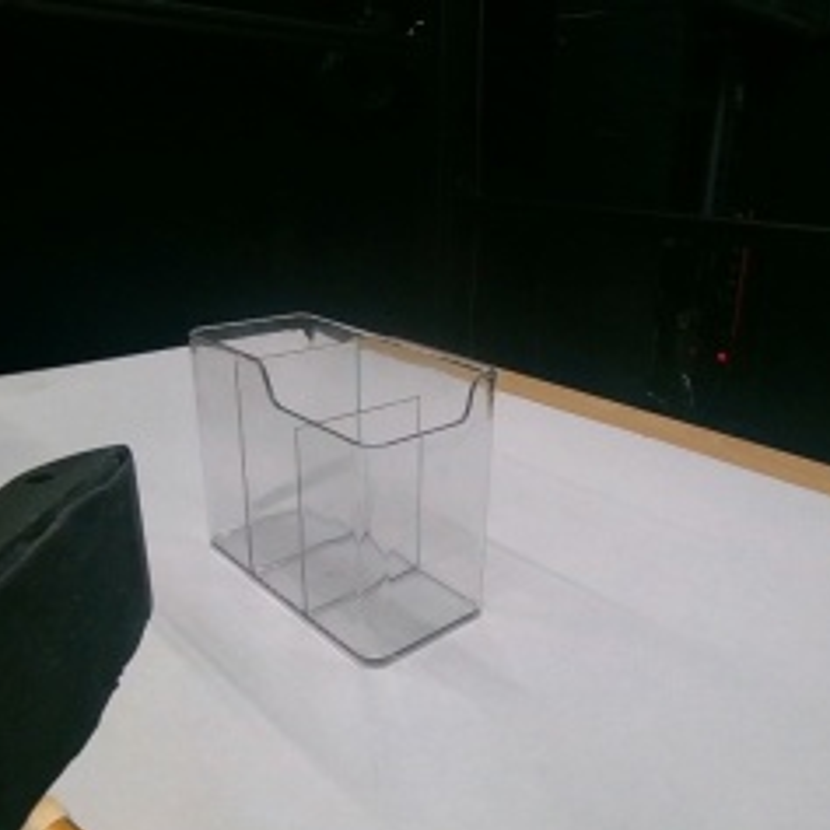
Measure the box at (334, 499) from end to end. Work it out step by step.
Actual size: about 13.4 cm
Edge pixels: (327, 636), (345, 325)
Apparent size = sqrt((345 - 327)^2 + (636 - 325)^2) = 312 px
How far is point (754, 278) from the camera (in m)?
2.028
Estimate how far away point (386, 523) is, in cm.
25.7
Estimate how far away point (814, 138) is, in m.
1.585
